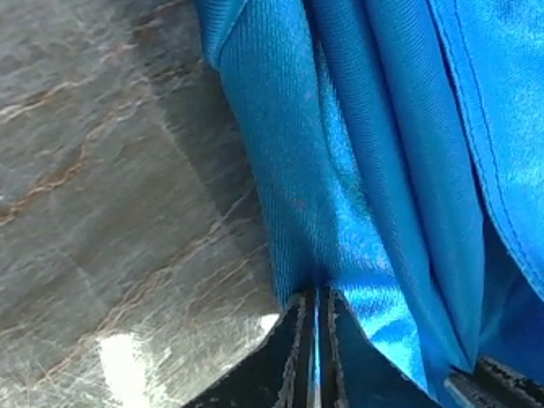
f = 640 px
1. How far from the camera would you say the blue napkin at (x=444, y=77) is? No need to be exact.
12 cm.
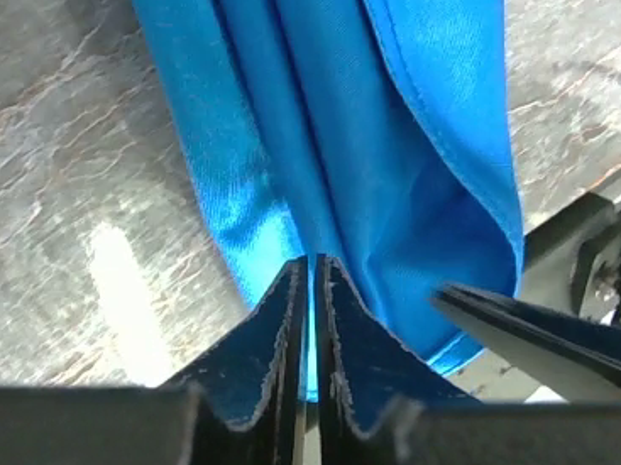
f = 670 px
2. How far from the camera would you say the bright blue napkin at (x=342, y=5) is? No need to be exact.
13 cm.
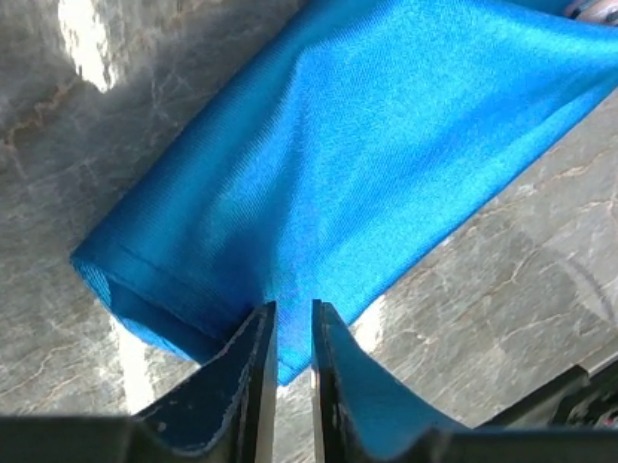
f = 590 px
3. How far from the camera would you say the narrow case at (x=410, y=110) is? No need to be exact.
15 cm.
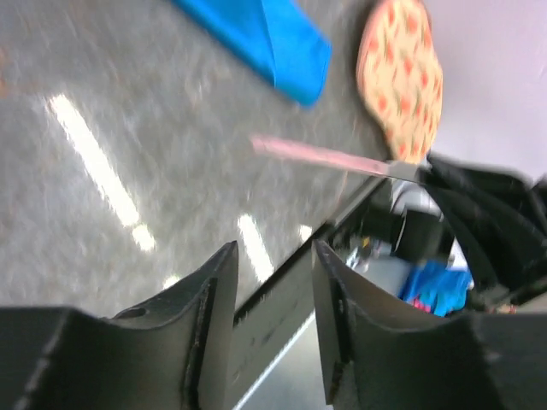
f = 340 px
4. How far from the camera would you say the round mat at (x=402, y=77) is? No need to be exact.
49 cm.
